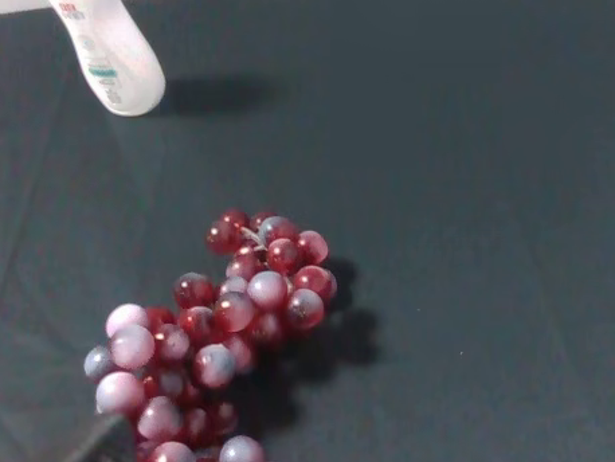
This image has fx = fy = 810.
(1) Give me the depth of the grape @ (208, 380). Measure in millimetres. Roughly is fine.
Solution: 376 mm
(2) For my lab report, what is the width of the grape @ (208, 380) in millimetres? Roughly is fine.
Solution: 18 mm
